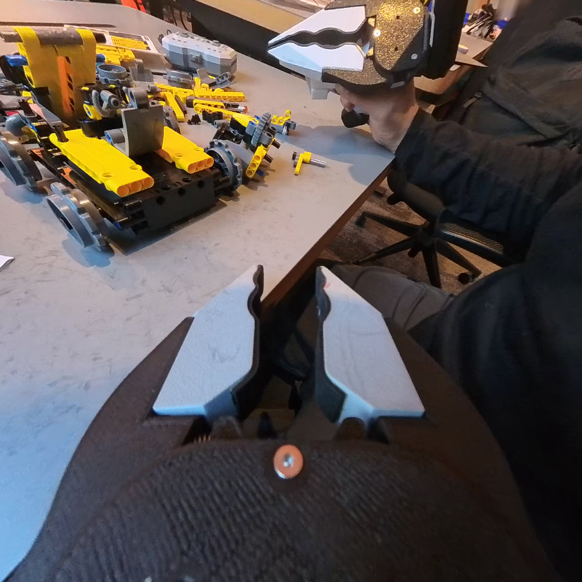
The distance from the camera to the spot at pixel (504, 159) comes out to 28.6 centimetres.
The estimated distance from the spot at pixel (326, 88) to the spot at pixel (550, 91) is 75.3 centimetres.
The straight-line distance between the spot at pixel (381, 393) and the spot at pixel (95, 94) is 21.3 centimetres.
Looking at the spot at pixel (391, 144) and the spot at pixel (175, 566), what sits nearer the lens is the spot at pixel (175, 566).
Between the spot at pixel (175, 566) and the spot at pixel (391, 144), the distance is 42.0 centimetres.
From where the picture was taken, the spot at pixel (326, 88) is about 28.3 centimetres away.
